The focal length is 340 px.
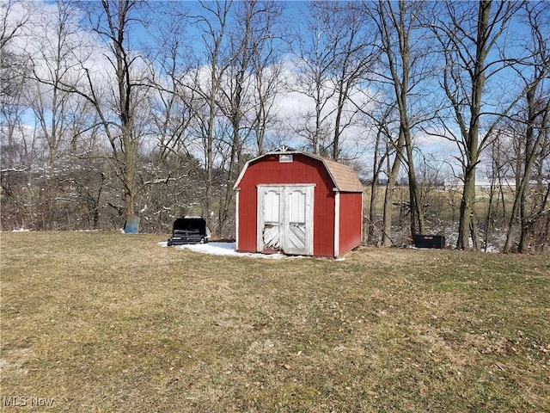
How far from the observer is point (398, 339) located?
15.6 ft

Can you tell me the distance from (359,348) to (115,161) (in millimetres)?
16842

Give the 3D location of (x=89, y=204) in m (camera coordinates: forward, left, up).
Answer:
(19.61, 10.60, 0.12)

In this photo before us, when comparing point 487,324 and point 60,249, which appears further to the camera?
point 60,249

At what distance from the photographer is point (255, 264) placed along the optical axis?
9.06 m

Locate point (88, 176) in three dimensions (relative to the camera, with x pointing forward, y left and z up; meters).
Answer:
(19.70, 10.70, 1.70)

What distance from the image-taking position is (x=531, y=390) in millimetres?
3537

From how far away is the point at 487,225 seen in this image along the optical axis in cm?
1866

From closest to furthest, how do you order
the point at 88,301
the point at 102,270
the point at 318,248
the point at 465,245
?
the point at 88,301
the point at 102,270
the point at 318,248
the point at 465,245

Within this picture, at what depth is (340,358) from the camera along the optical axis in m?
4.20

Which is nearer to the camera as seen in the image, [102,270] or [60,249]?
[102,270]

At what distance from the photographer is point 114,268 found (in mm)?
8484

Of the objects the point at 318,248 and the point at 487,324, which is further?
the point at 318,248

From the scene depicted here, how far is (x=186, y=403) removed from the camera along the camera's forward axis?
10.8 ft

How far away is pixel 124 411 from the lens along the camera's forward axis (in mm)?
3129

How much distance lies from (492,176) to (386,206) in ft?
26.2

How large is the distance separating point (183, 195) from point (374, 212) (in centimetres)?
1287

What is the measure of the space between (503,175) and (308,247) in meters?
17.3

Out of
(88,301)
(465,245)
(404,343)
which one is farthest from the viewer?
(465,245)

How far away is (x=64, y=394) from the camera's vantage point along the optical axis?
11.0 feet

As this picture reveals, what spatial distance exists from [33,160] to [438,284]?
24.1m

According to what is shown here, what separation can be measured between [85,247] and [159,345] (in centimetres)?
849

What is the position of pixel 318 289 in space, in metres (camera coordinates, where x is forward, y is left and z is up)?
(6.94, -0.88, -1.68)
